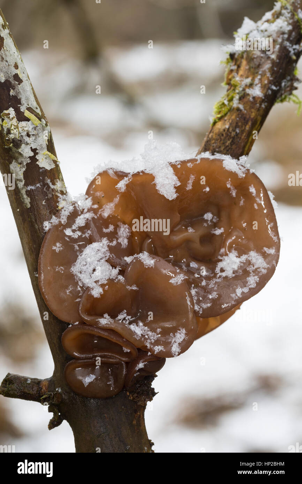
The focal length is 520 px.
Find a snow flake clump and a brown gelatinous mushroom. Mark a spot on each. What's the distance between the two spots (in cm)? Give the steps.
Snow flake clump: pixel (94, 267), depth ≈ 17.5 cm
Brown gelatinous mushroom: pixel (155, 265), depth ≈ 17.6 cm
Difference across the image ≈ 2.1 cm
Depth difference = 17.6 - 17.5 = 0.1 cm
Total distance = sqrt(difference across the image^2 + depth difference^2) = sqrt(2.1^2 + 0.1^2) = 2.1 cm
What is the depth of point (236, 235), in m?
0.187
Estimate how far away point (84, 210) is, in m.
0.181
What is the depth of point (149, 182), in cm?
17.6
